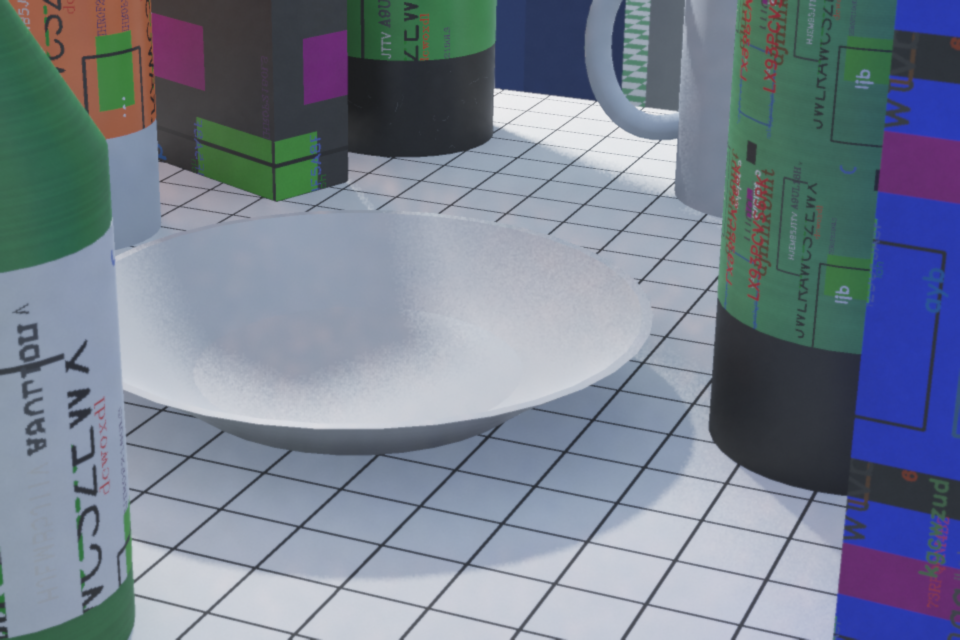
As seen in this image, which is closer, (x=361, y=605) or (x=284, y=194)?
(x=361, y=605)

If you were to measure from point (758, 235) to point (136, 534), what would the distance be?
0.566 ft

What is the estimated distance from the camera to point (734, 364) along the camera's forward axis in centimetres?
49.4

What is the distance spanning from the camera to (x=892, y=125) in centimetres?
33.7

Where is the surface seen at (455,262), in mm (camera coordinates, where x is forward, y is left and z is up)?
(600, 8, 18)

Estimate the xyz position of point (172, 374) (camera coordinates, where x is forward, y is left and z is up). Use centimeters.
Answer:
(53.1, 8.8, -1.6)

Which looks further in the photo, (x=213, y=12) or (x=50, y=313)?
(x=213, y=12)

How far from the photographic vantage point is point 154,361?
21.03 inches

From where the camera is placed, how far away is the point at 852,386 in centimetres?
47.2

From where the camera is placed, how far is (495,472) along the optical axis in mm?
493

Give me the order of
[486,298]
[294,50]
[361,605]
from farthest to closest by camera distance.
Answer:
[294,50] > [486,298] > [361,605]

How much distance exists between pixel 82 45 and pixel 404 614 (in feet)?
0.90

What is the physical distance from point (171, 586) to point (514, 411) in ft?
0.32

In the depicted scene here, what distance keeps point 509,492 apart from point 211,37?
285 millimetres

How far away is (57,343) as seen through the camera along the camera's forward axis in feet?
1.21

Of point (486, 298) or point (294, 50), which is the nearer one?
point (486, 298)

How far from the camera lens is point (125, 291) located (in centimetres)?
55.9

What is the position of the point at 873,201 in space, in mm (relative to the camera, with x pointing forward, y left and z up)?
(454, -96, 29)

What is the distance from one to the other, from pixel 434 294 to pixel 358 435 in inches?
4.98

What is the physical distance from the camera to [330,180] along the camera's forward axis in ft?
2.35

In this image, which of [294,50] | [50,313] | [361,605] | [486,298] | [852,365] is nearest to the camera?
[50,313]

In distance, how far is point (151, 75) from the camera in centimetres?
64.6

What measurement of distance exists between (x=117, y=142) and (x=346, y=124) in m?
0.11
